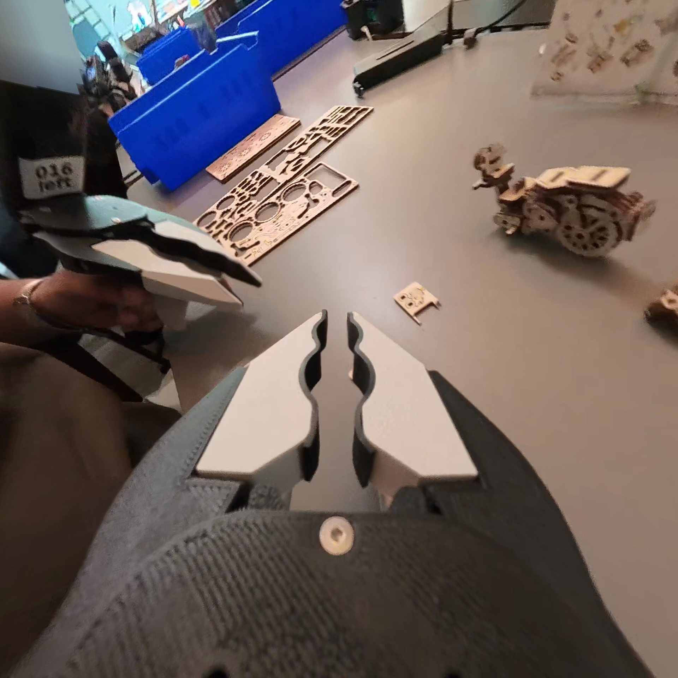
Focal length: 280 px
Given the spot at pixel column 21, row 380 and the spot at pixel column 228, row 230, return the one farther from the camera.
spot at pixel column 228, row 230
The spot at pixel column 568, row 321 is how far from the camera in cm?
16.7
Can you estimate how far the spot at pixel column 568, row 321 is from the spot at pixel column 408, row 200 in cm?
17.8
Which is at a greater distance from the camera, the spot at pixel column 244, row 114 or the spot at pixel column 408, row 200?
spot at pixel column 244, row 114
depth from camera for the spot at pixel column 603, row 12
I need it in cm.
21.9
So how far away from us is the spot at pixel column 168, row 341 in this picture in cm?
29.5
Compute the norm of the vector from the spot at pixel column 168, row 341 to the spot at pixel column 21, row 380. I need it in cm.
10.5
